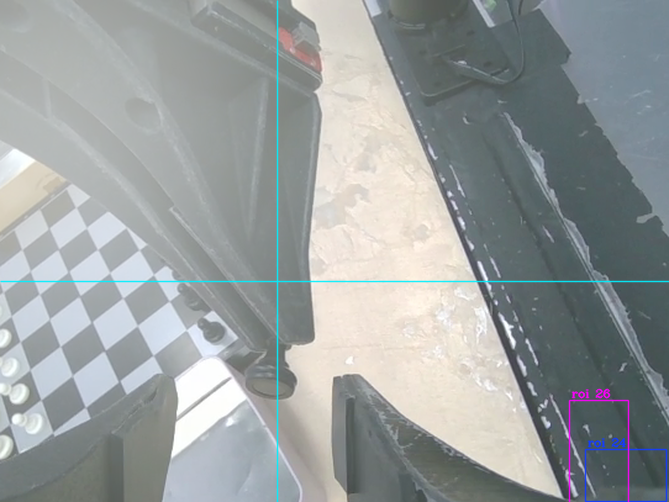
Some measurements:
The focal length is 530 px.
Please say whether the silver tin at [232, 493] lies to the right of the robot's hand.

No.

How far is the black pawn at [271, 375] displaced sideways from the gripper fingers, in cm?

0.3 to the right

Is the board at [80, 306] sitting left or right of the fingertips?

left

